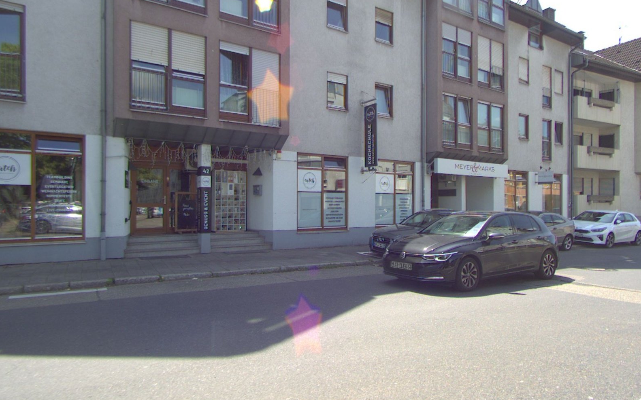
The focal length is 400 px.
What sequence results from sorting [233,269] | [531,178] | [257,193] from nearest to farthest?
[233,269]
[257,193]
[531,178]

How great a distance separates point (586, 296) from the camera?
22.1ft

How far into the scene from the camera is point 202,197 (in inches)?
456

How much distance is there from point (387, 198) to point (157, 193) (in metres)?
8.91

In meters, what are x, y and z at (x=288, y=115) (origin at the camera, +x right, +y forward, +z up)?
(-1.08, 13.26, 2.70)

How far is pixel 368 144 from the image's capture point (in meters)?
14.6

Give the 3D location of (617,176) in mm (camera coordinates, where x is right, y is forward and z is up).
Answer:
(19164, 26642, 1480)

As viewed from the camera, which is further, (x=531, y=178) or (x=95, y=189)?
(x=531, y=178)

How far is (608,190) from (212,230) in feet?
86.6

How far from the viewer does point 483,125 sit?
18510 mm

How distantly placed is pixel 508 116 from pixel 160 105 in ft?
56.2

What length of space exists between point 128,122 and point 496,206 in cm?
1693

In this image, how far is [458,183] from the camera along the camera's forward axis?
18.4 meters

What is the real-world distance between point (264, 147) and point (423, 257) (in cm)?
711

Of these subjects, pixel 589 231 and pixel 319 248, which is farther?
pixel 589 231

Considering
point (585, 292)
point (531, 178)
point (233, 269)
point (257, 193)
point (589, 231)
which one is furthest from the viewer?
point (531, 178)

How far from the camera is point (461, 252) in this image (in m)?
7.35

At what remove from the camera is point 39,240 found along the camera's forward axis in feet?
30.6

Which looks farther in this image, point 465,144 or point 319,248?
point 465,144

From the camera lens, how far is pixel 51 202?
966 centimetres

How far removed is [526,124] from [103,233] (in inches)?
810

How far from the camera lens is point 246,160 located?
1366 cm

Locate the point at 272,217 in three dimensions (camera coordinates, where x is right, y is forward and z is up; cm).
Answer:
(-157, 1293, -56)
